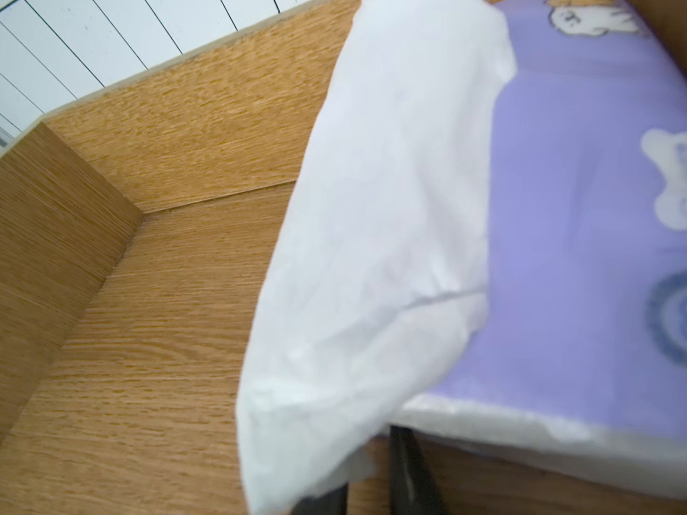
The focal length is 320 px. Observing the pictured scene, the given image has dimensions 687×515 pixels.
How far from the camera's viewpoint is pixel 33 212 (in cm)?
20.8

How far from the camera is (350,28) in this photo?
5.40 inches

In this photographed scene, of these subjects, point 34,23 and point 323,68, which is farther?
point 34,23

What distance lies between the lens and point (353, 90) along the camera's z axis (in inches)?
4.46

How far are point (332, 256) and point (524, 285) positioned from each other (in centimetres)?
4.5

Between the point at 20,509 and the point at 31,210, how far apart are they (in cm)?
14.8

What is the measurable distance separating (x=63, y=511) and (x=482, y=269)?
190 millimetres

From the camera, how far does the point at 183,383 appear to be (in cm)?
15.2

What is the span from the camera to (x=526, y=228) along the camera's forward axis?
0.219 feet

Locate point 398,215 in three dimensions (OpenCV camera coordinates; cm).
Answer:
(1.4, -1.0, 7.9)

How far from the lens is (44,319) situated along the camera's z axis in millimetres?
205

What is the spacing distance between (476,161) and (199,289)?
0.161 metres

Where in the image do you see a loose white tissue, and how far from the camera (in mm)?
(378, 225), 80 mm

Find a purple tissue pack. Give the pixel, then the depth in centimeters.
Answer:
(588,249), 6.0 centimeters

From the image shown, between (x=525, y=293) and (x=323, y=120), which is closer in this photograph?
(x=525, y=293)

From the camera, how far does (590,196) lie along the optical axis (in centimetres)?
6.4

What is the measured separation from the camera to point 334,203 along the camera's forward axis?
91 mm

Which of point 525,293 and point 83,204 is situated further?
point 83,204

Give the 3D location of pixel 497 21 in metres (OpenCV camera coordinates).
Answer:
(0.051, -0.073, 0.101)
